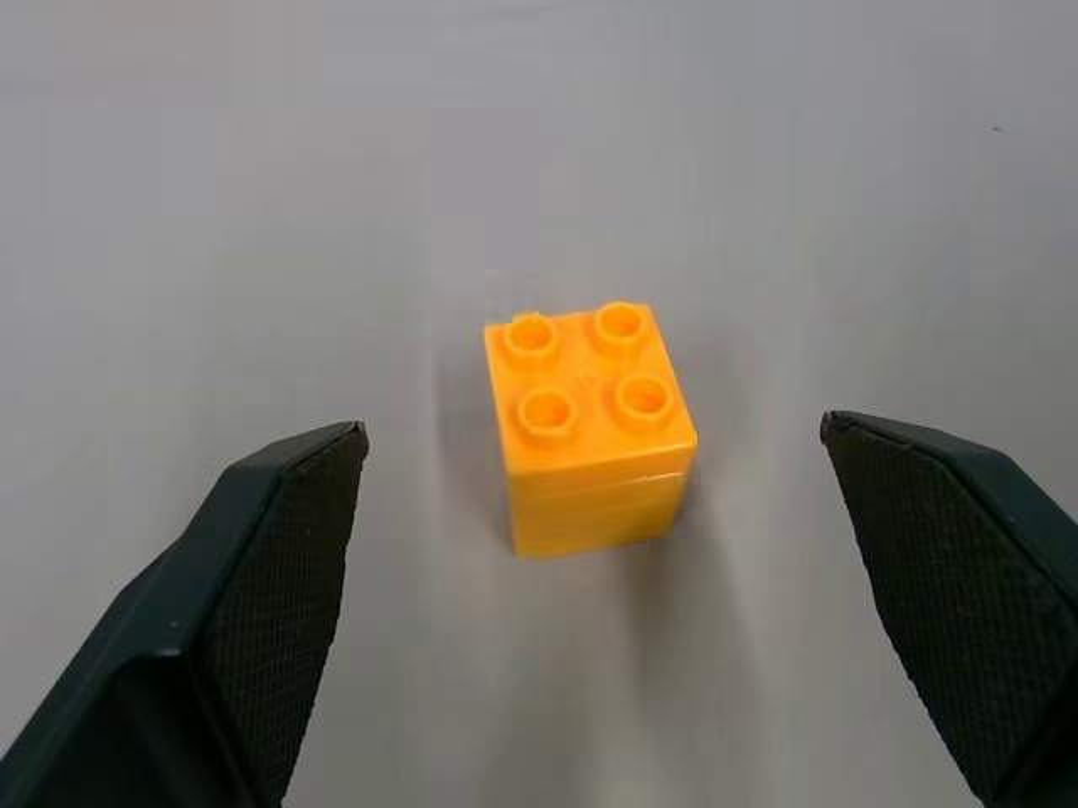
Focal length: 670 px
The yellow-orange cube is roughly 3.2 cm across.
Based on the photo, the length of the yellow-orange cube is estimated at 4.6 cm.
